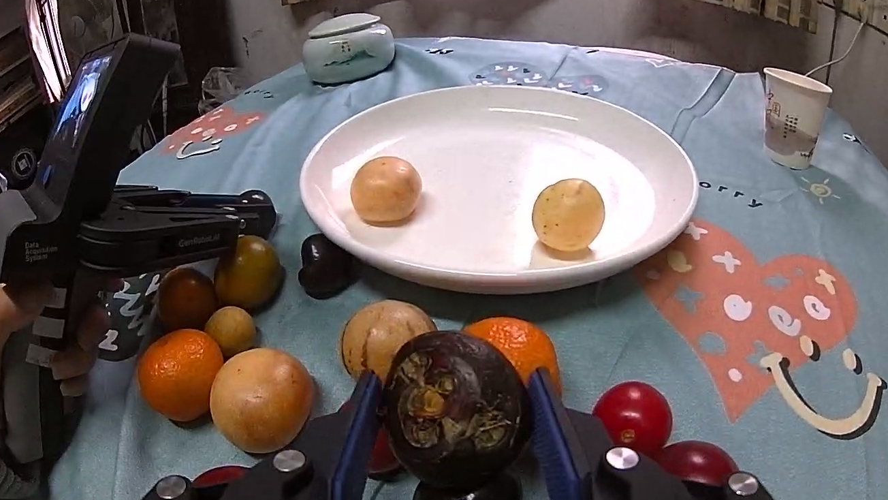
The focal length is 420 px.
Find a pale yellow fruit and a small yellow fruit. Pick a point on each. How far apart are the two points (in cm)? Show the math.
Pale yellow fruit: at (566, 214), depth ≈ 20.1 cm
Small yellow fruit: at (230, 325), depth ≈ 18.2 cm
Gap in the image plane ≈ 17.3 cm
Depth gap = 20.1 - 18.2 = 1.9 cm
Total distance = √(gap in the image plane² + depth gap²) = √(17.3² + 1.9²) = 17.4 cm
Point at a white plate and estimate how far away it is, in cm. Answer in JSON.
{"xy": [483, 147], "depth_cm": 32.1}
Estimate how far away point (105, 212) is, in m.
0.133
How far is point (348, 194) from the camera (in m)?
0.269
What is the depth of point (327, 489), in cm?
6.9
